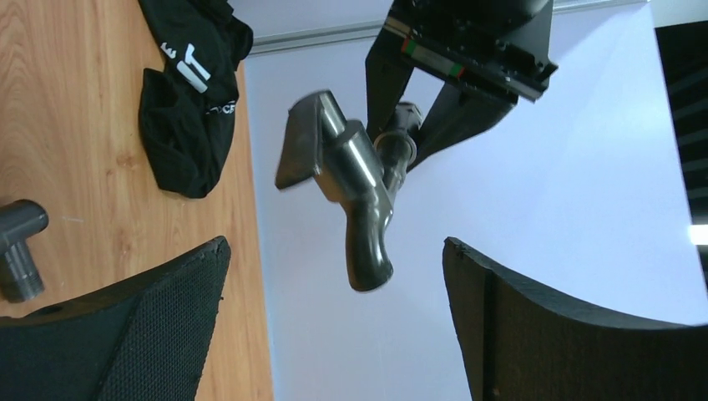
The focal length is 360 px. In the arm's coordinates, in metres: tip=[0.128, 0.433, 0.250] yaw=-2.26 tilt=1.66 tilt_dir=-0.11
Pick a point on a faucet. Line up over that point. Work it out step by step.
Faucet: at (357, 167)
Going straight down, the gripper lands at: (336, 245)
Gap right in the image ≈ -0.030 m, after correcting for the viewing angle (in raw pixels, the point is right of the landing spot)
Gap up in the image ≈ 0.004 m
Image right, in the arm's axes = (cos(yaw), sin(yaw)) = (cos(-2.26), sin(-2.26)) = (-0.636, -0.772)
Image up, in the arm's axes = (-sin(yaw), cos(yaw)) = (0.772, -0.636)
Move = gap right · image right + gap up · image up = -0.030 · (-0.636, -0.772) + 0.004 · (0.772, -0.636) = (0.022, 0.021) m
Target = tip + move = (0.128, 0.433) + (0.022, 0.021) = (0.150, 0.454) m
Length of the move = √(0.022² + 0.021²) = 0.030 m
Lined up before the move (within 0.02 m)? 0.030 ≥ 0.02, so no
